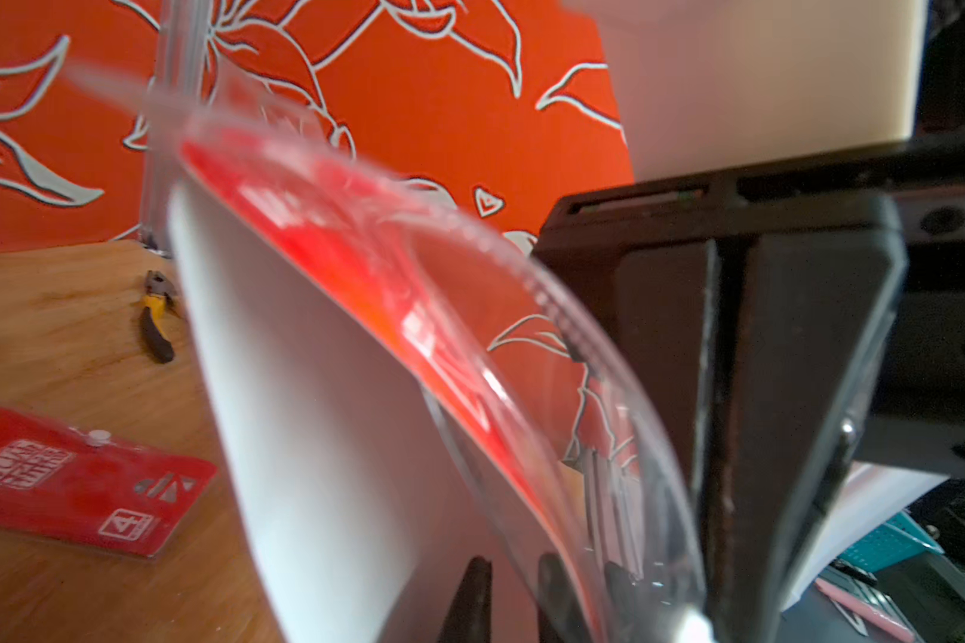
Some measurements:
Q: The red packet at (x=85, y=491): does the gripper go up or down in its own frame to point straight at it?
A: down
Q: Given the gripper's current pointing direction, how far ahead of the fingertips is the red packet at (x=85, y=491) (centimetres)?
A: 14.2 centimetres
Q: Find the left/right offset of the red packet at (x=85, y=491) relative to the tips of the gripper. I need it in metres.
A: left: 0.293 metres
